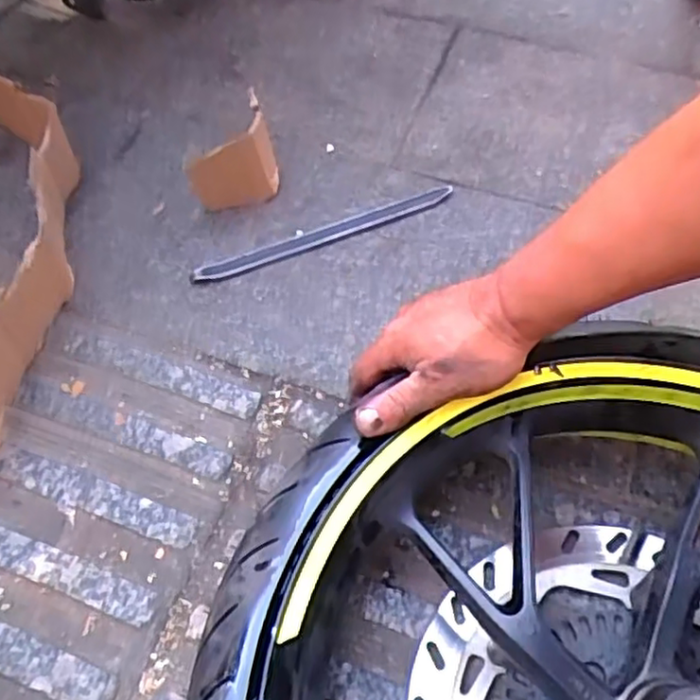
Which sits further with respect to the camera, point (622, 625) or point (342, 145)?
point (342, 145)

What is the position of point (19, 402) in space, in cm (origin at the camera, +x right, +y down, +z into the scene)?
(-29.3, 4.7, 59.5)

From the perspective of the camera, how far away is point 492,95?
2.752 feet

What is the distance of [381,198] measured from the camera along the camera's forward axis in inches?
29.05

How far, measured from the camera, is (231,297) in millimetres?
659

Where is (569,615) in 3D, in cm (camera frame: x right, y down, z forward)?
(16.1, 19.4, 49.1)

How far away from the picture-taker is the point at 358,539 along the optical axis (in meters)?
0.431

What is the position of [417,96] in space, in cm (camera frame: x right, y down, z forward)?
(8.6, -32.4, 85.7)

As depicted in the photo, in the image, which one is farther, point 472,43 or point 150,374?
point 472,43

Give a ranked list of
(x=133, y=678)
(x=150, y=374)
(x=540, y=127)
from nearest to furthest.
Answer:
(x=133, y=678), (x=150, y=374), (x=540, y=127)

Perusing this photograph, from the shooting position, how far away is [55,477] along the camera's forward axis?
55.5 cm

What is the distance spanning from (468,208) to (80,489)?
47.7 cm

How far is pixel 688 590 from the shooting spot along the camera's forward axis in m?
0.412

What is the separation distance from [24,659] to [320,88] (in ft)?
2.299

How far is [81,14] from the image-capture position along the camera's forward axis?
92.5 cm

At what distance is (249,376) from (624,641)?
1.194ft

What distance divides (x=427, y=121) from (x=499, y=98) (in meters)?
0.102

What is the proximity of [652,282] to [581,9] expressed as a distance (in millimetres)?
759

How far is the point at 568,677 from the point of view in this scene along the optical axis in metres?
0.389

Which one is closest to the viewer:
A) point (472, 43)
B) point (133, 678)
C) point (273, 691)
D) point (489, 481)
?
point (273, 691)

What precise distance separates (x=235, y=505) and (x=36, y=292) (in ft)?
0.945

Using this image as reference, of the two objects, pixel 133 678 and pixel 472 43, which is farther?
pixel 472 43

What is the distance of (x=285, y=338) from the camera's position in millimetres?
632
